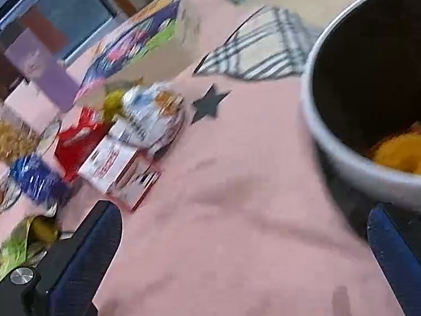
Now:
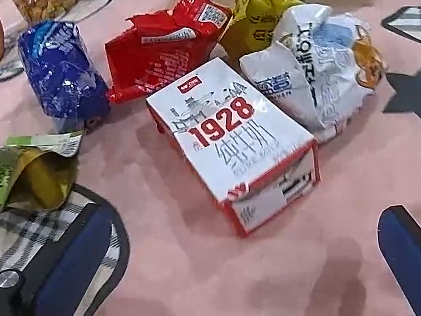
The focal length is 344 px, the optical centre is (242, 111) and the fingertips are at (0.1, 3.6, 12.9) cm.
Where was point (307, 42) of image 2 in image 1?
[130, 110]
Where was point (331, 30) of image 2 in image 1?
[143, 98]
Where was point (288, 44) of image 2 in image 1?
[125, 115]
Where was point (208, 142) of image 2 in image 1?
[102, 176]
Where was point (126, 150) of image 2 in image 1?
[82, 203]
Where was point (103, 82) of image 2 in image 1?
[59, 175]
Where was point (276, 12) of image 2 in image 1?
[120, 101]
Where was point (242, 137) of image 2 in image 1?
[114, 168]
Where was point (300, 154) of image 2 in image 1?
[133, 163]
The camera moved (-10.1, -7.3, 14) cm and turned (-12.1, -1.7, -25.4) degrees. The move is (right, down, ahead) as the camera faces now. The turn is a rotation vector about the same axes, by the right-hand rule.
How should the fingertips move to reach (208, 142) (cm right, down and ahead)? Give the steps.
Match in image 1: (102, 176)
Lens distortion: significant, but it mostly cancels in the depth
With the camera's turn undone = (102, 176) rotated by (12.1, 1.7, 25.4) degrees = (115, 41)
Shift in y = 41 - 142 = -101 px
Pixels from centre = 41 - 111 = -70 px
Depth = (focal length * move down - pixels from centre * move ahead) / shift = (344 * (-7.3) - (-70) * 14) / (-101) = (-2511.2 - (-980)) / (-101) = -1531.2 / (-101) = 15.2 cm
Right of the camera = (x - centre x) * depth / focal length = (208 - 242) * 15.2 / 344 = -1.5 cm
Down from the camera = (y - centre y) * depth / focal length = (142 - 111) * 15.2 / 344 = 1.4 cm
Offset = (right, down, depth) - fingertips = (-1.5, 1.4, 15.2) - (0.1, 3.6, 12.9) = (-1.6, -2.2, 2.3) cm
Would closing now pinch that exact spot? no
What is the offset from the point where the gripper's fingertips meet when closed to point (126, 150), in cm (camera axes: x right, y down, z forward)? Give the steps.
Match in image 1: (82, 203)
Lens distortion: significant, but it mostly cancels in the depth
With the camera's turn undone = (82, 203) rotated by (12.1, 1.7, 25.4) degrees = (88, 57)
Shift in y = 57 - 150 = -93 px
Pixels from centre = 57 - 111 = -54 px
Depth = (focal length * move down - pixels from centre * move ahead) / shift = (344 * (-7.3) - (-54) * 14) / (-93) = (-2511.2 - (-756)) / (-93) = -1755.2 / (-93) = 18.9 cm
Right of the camera: about -6.6 cm
Down from the camera: about 2.2 cm
Offset = (right, down, depth) - fingertips = (-6.6, 2.2, 18.9) - (0.1, 3.6, 12.9) = (-6.7, -1.4, 6.0) cm
Would closing now pinch that exact spot? no
